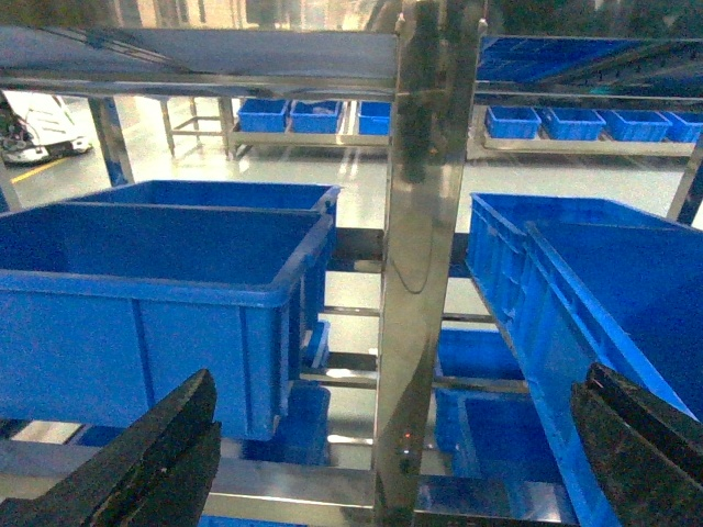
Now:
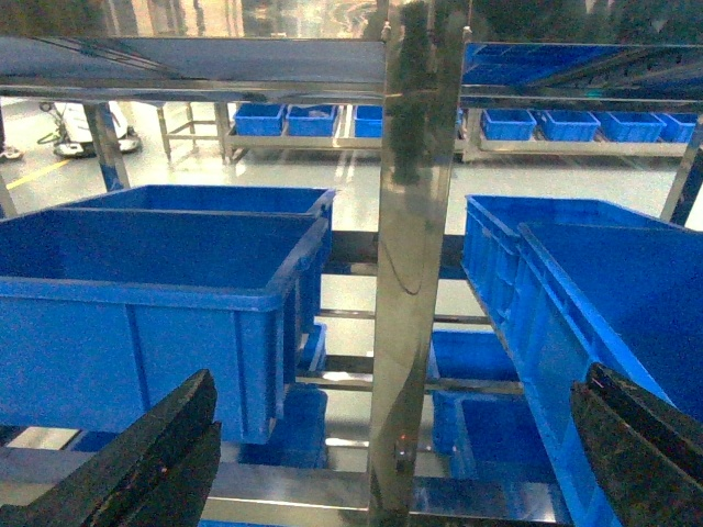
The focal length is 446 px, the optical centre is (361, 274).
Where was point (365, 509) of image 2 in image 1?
[369, 507]
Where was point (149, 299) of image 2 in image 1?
[155, 294]
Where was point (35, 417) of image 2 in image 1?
[39, 411]
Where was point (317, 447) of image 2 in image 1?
[320, 444]
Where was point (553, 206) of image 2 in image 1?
[558, 205]
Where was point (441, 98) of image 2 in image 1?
[452, 95]
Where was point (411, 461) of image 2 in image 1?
[416, 459]
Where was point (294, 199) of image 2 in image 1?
[299, 195]
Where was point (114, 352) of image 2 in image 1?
[119, 347]
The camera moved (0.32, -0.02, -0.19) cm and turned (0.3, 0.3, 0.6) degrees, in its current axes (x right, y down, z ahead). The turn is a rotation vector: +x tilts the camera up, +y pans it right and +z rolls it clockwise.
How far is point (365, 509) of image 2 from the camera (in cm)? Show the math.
In image 1: (369, 507)
Lens distortion: small
With the camera's turn undone = (369, 507) rotated by (-0.3, -0.3, -0.6) degrees = (369, 510)
Parallax in x = 369 - 365 = 4 px, too small to triangulate
Estimated depth ~ 40.2 cm
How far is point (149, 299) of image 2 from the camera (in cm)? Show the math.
In image 1: (155, 294)
Lens distortion: small
With the camera's turn undone = (155, 294) rotated by (-0.3, -0.3, -0.6) degrees = (152, 299)
Parallax in x = 152 - 149 = 3 px, too small to triangulate
Estimated depth ~ 38.2 cm
